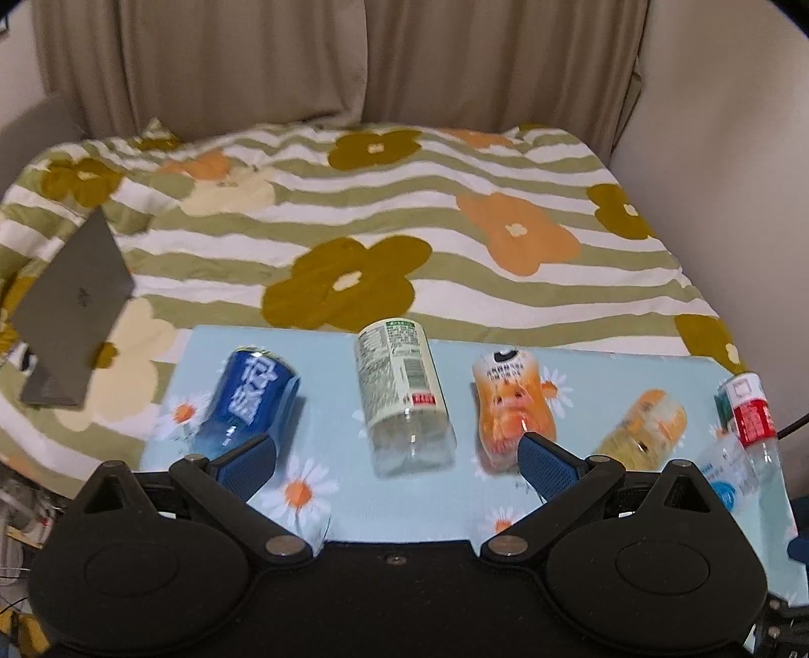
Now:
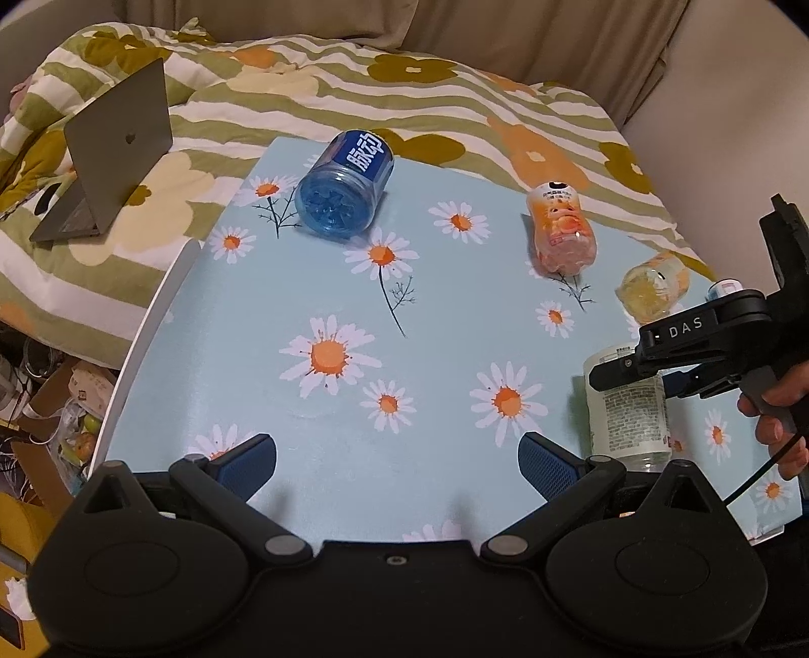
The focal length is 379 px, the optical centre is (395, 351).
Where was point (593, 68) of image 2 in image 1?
[567, 100]
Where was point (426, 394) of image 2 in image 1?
hidden
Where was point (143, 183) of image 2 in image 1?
[109, 340]
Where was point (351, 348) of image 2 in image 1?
hidden
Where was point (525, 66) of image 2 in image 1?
[496, 114]
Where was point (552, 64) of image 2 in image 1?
[525, 104]
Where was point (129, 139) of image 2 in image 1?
[84, 302]
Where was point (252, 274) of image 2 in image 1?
hidden
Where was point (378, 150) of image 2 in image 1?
[271, 376]
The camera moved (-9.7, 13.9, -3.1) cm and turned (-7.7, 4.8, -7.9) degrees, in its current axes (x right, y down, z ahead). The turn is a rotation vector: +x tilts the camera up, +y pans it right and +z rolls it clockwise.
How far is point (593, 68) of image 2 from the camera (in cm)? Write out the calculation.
Same point in image 1: (567, 100)
Lens distortion: too large to triangulate
Depth by eye ~ 103.5 cm
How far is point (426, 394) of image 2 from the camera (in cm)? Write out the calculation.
Same point in image 1: hidden, so can't triangulate
Depth by eye ~ 25.7 cm
